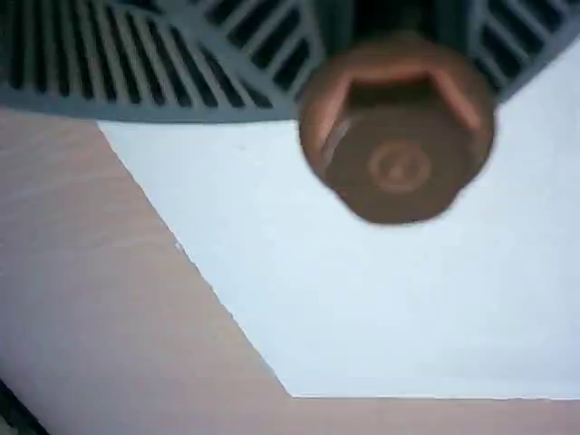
> the depth at pixel column 5, row 391?
Options: 17.2 cm | 51.6 cm | 29.8 cm
17.2 cm
